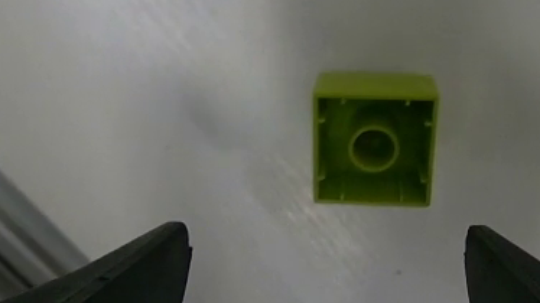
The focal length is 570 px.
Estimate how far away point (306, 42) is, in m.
0.157
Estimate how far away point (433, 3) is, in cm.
15.1
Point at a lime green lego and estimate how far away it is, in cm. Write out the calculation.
Pixel: (373, 117)
Edges: (371, 204), (377, 73)
Apparent span = √((377 - 371)² + (204 - 73)²) = 131 px
True span ≈ 3.5 cm
Distance from the camera = focal length · true span / apparent span = 570 · 3.5 / 131 = 15.2 cm
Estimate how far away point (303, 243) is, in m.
0.186
